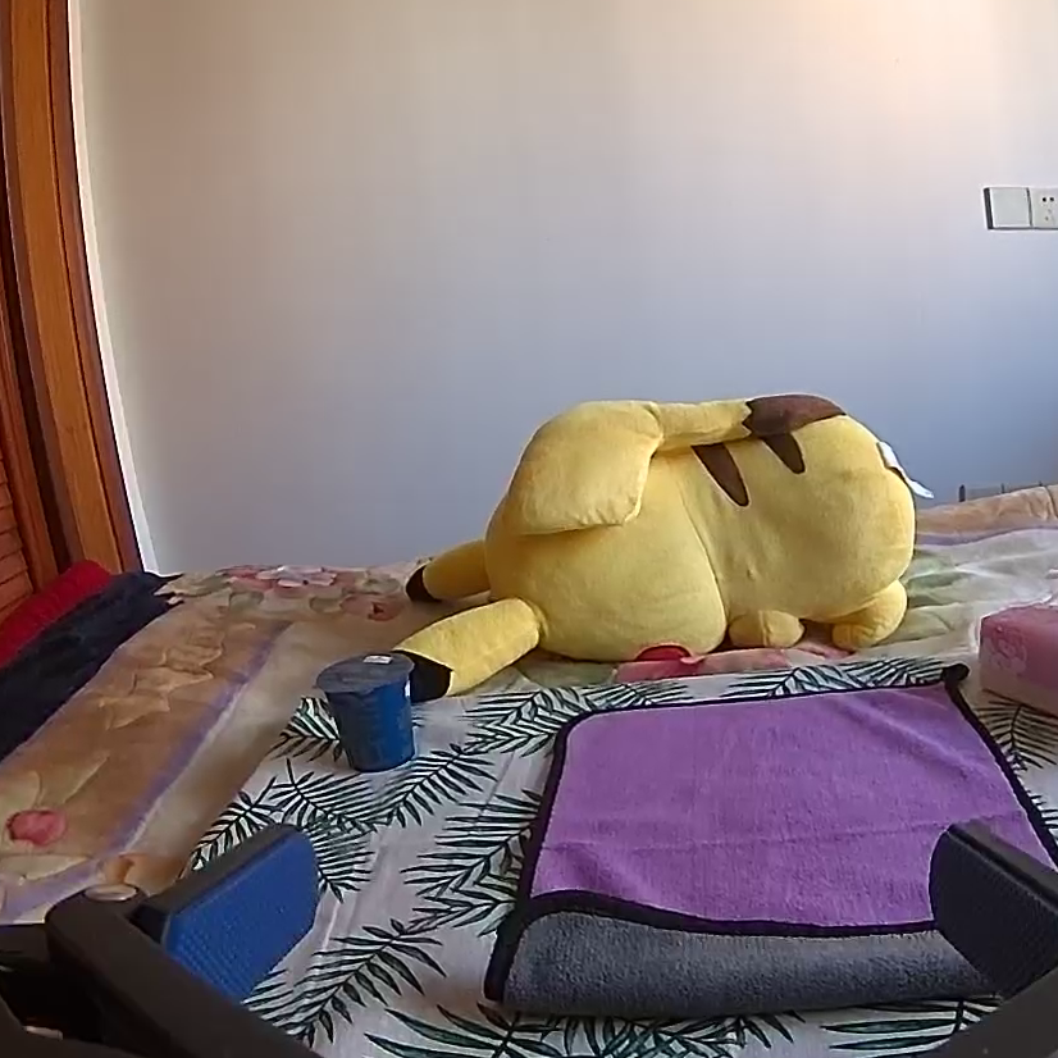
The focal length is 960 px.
1. If a crop box centered on the yellow plush toy were slid until it was centered on the blue cup, would it slide right or left?
A) right
B) left
B) left
2. A lid slides in horizontally and hides the yellow plush toy only after hiding the blue cup. From which side of the image does it enter: left or right?
A) left
B) right
A) left
3. If you rescaled a life-size picture of the blue cup to the real size of the yellow plush toy, would it get smaller?
A) yes
B) no
B) no
